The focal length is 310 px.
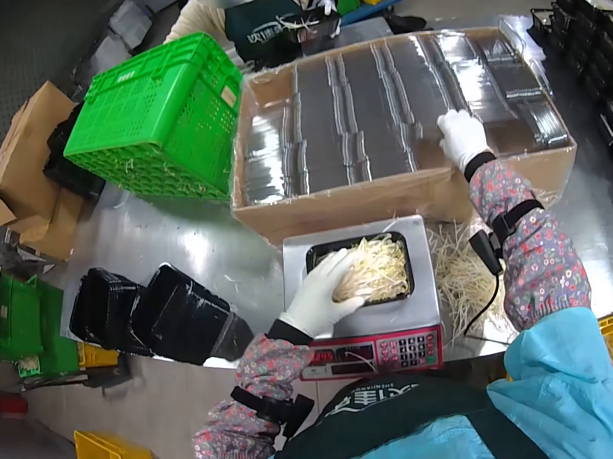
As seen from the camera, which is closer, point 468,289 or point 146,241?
point 468,289

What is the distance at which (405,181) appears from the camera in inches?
20.88

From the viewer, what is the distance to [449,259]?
625 mm

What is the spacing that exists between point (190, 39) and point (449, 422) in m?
0.870

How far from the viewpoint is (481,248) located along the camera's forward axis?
1.264ft

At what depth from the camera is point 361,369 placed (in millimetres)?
574

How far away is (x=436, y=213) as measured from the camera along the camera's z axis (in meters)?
0.614

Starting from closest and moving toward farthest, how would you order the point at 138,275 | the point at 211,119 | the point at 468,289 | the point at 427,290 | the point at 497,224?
the point at 497,224, the point at 427,290, the point at 468,289, the point at 211,119, the point at 138,275

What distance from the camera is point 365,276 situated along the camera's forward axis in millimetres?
505

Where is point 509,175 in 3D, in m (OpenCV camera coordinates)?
(0.281, -0.071, 0.354)

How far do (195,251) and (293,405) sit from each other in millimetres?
584

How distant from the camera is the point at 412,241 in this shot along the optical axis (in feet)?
1.867

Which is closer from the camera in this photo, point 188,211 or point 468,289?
point 468,289

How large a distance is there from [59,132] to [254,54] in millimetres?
927

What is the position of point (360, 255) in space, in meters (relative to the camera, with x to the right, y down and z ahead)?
(0.091, 0.044, 0.510)

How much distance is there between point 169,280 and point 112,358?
1.514m

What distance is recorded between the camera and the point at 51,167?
38.52 inches

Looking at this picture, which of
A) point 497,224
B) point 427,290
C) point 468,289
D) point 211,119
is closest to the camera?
point 497,224

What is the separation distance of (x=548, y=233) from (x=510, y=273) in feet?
0.229

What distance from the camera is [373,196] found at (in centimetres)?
55.6

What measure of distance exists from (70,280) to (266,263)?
0.965 m

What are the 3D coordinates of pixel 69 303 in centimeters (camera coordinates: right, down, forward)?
(-97.0, 31.8, 96.4)

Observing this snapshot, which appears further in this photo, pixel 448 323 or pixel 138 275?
pixel 138 275
